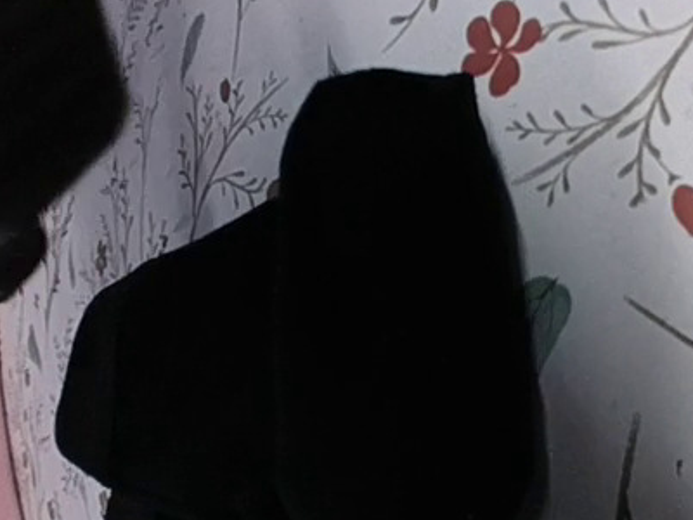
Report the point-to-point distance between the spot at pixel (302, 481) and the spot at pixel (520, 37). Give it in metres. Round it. 0.09 metres
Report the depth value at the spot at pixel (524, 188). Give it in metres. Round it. 0.10 metres
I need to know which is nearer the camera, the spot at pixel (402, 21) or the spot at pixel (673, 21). the spot at pixel (673, 21)
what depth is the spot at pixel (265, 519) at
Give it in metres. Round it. 0.11 metres
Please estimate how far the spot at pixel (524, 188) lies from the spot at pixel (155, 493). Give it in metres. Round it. 0.10 metres
